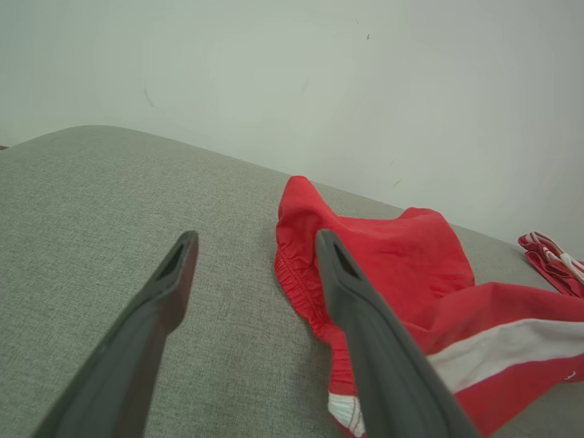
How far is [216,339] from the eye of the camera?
0.624 ft

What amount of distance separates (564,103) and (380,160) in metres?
0.35

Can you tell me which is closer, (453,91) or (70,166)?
(70,166)

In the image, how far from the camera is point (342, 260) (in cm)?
9.3

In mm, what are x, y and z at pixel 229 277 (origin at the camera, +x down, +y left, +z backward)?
(47, 49, -232)

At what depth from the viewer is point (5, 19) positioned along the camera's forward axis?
0.47m

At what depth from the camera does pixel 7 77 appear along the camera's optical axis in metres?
0.52

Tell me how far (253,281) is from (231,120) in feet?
1.42

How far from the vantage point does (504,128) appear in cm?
60.1

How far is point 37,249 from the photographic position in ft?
0.64

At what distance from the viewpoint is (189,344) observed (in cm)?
18.2

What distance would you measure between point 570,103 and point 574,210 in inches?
9.45

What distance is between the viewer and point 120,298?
7.35 inches

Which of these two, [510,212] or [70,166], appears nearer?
[70,166]

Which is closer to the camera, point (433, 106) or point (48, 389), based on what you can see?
point (48, 389)

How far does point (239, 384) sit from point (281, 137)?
0.50 m

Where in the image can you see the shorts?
[412, 267]

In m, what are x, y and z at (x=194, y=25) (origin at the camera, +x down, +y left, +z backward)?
(-0.349, 0.173, -0.499)
